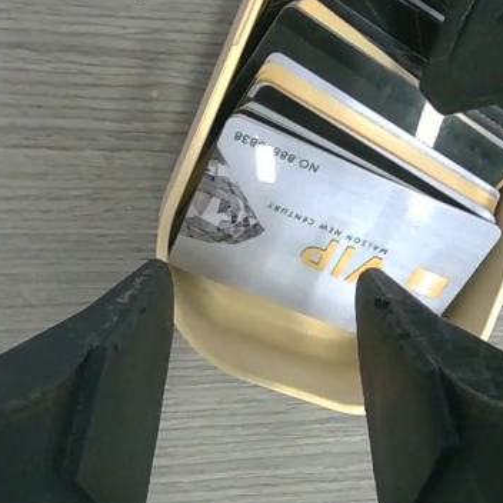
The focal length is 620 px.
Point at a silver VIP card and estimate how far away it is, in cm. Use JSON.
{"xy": [299, 222], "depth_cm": 17.9}
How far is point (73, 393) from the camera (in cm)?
7.7
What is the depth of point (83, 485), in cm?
7.8
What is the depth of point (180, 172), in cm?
16.3
